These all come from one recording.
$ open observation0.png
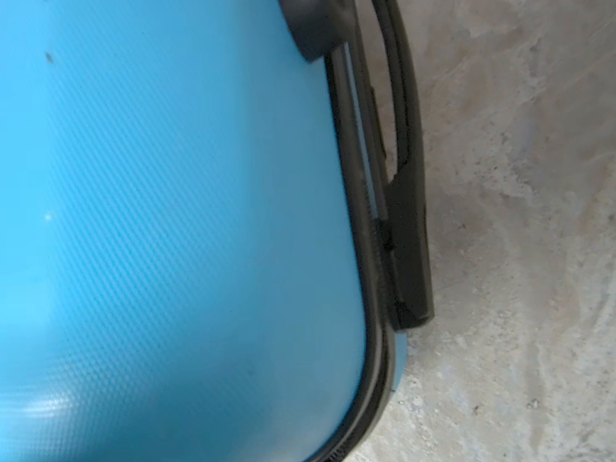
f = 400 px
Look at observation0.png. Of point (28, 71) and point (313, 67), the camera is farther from point (313, 67).
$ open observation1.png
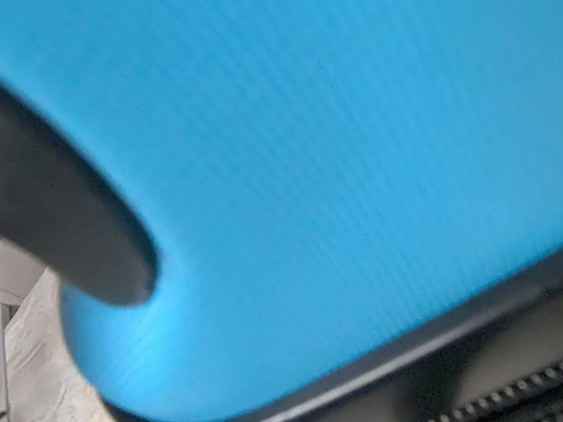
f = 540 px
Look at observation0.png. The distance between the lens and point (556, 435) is twenty-one centimetres.
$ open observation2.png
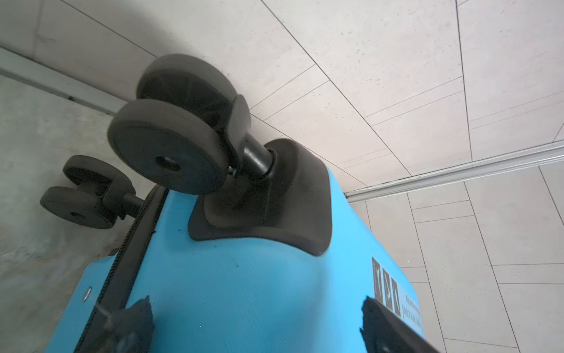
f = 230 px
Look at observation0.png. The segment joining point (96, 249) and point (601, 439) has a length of twenty-three centimetres.
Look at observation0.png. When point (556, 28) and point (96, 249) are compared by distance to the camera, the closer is point (96, 249).
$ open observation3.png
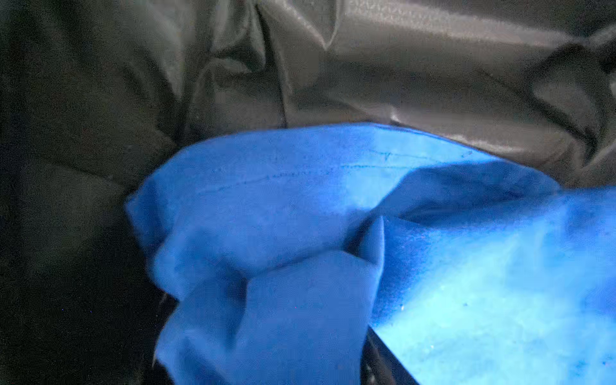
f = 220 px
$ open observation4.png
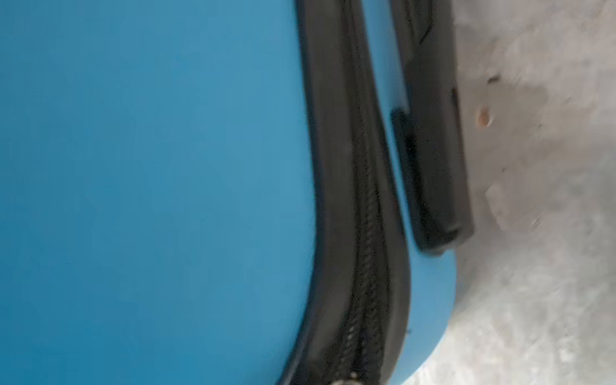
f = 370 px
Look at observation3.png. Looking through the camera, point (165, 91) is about eight centimetres away.
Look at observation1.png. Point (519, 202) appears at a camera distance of five centimetres.
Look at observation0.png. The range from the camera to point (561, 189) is twenty-three centimetres.
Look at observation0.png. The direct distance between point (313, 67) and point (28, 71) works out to seven centimetres.
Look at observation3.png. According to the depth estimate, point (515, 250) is ten centimetres from the camera.
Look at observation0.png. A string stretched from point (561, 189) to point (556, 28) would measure eight centimetres.
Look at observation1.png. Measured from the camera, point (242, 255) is five centimetres away.
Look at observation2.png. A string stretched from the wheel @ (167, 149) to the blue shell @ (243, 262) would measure six centimetres.
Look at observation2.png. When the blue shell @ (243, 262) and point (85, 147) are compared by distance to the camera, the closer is the blue shell @ (243, 262).
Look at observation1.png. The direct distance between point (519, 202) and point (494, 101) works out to one centimetre.
